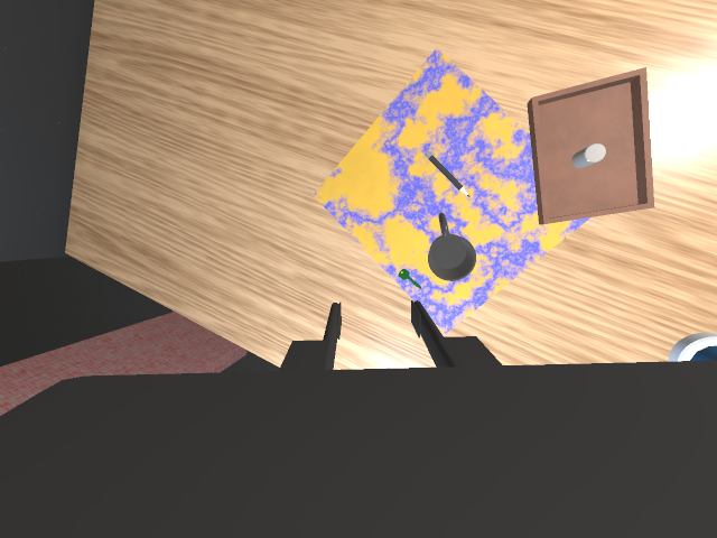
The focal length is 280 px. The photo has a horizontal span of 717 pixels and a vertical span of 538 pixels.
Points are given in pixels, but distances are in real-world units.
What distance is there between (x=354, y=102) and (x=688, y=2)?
0.486 meters

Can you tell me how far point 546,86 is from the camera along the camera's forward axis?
44.7 centimetres

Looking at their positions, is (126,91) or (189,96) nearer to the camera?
(189,96)

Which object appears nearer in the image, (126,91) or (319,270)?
(319,270)

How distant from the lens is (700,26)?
392 millimetres

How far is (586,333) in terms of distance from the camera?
1.573 feet

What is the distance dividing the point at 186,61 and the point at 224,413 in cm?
81.0

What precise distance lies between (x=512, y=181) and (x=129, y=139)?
0.844 m

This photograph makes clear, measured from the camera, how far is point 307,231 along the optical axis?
0.588m

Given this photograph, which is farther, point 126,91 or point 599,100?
point 126,91

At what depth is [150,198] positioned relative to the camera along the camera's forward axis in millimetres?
683

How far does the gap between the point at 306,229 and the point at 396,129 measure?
256 millimetres

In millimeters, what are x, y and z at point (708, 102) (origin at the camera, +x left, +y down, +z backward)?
(-494, -235, -400)

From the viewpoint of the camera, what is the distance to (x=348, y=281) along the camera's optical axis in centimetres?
57.9

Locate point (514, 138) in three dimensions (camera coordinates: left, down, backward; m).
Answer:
(-0.258, -0.215, -0.468)

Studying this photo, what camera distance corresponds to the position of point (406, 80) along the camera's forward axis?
1.637ft

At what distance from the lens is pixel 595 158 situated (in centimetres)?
40.7
